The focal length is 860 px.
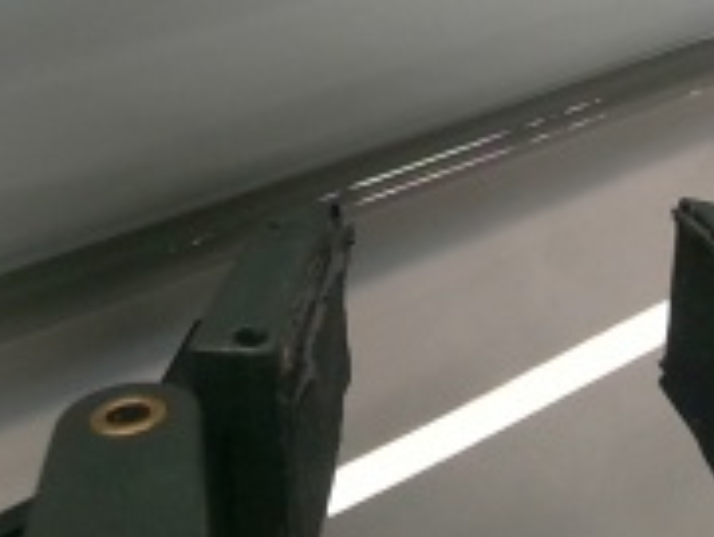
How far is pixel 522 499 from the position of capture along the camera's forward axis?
129 mm

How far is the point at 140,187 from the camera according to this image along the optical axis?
0.136 meters

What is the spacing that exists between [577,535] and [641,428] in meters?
0.021

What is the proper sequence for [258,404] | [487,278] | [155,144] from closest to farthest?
[258,404] < [155,144] < [487,278]

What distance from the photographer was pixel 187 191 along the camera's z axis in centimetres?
14.3

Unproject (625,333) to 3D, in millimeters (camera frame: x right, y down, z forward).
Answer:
(46, 11, 145)

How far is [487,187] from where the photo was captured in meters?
0.159

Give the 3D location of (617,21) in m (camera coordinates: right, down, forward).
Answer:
(0.050, -0.047, 0.158)

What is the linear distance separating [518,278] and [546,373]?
1.8 centimetres

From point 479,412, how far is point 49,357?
68mm

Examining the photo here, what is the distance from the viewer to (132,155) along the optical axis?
0.423ft

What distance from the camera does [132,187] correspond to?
135 millimetres

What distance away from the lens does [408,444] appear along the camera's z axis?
0.133 meters

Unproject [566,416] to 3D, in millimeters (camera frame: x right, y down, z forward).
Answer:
(34, 24, 137)

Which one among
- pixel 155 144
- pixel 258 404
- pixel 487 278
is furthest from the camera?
pixel 487 278

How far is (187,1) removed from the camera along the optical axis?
10.7cm

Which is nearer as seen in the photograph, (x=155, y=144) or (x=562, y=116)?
(x=155, y=144)

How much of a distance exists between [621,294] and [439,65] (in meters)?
0.051

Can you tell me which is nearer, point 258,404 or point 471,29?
point 258,404

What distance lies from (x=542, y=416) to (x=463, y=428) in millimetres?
13

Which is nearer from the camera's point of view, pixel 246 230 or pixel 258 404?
pixel 258 404

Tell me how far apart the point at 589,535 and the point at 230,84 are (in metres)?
0.085

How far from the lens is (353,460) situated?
0.432ft
